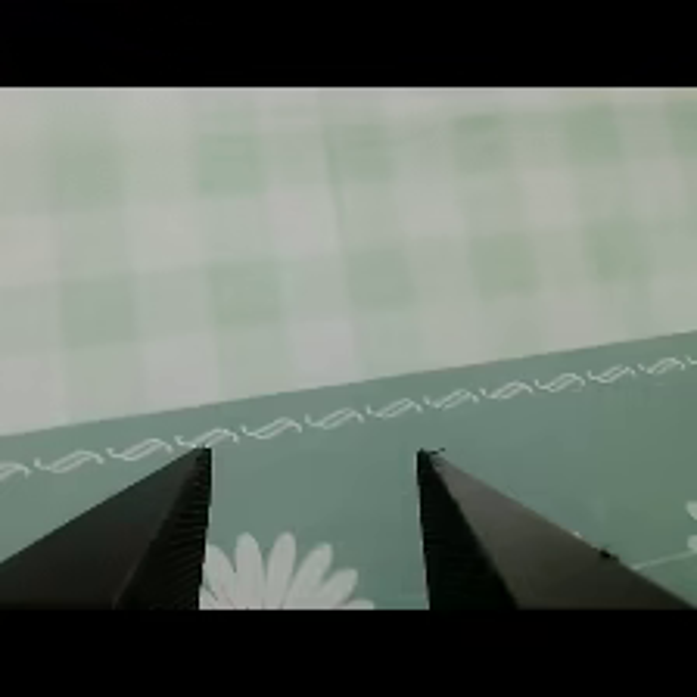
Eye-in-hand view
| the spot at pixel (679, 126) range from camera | 494mm |
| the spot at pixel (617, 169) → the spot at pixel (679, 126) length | 60mm |
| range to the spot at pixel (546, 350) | 443mm |
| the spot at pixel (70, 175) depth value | 402mm |
